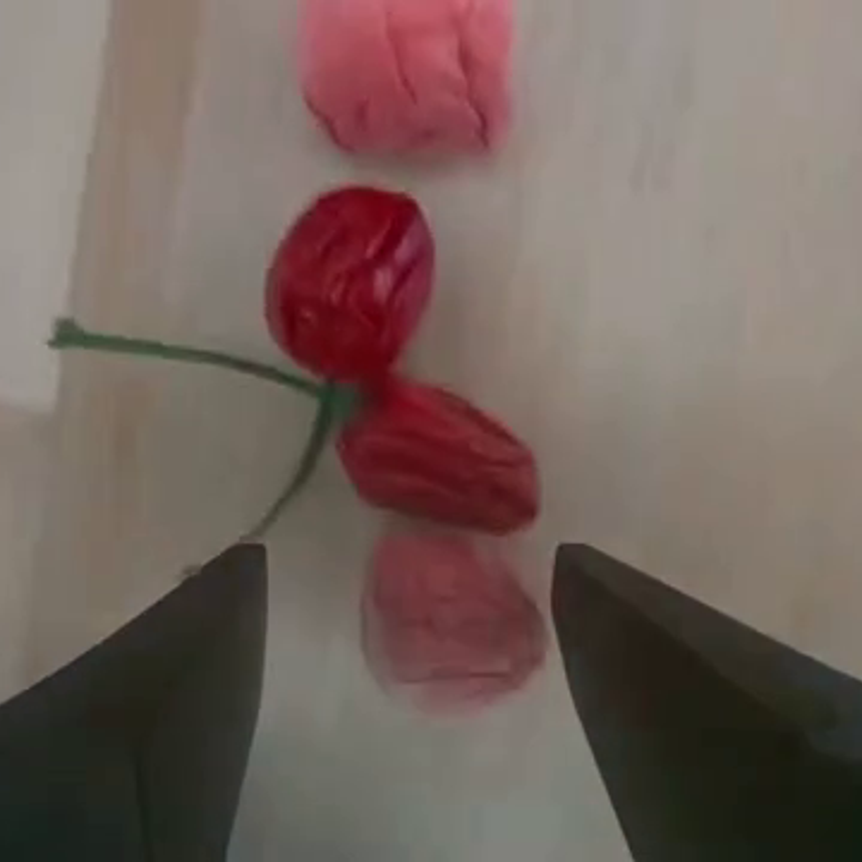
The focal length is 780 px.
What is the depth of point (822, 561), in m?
0.117
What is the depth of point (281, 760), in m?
0.129
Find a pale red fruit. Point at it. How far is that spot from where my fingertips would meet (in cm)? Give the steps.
Where the fingertips would meet: pixel (422, 566), depth: about 10.9 cm
Pale red fruit: pixel (453, 616), depth: about 10.8 cm
Forward = object depth - fingertip depth = 10.8 - 10.9 = -0.1 cm
Right of the fingertips: about 0.4 cm
Down from the fingertips: about 0.7 cm
Total distance = sqrt(forward^2 + right^2 + down^2) = sqrt((-0.1)^2 + 0.4^2 + 0.7^2) = 0.8 cm
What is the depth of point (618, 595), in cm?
8.7
